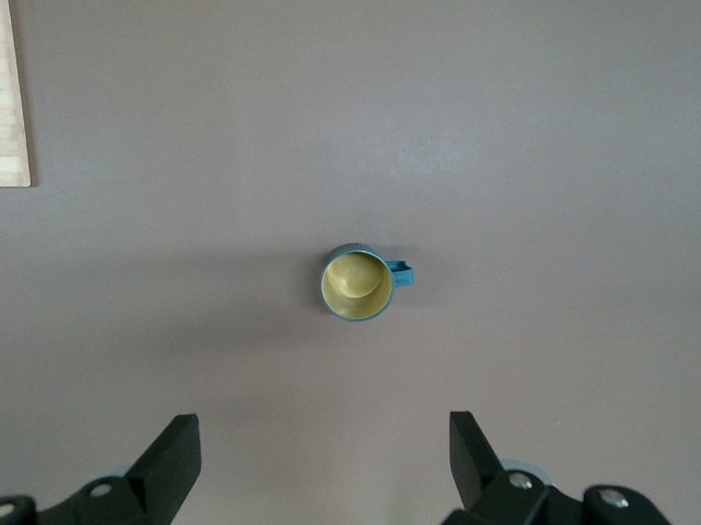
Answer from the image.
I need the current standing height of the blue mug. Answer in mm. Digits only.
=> 77
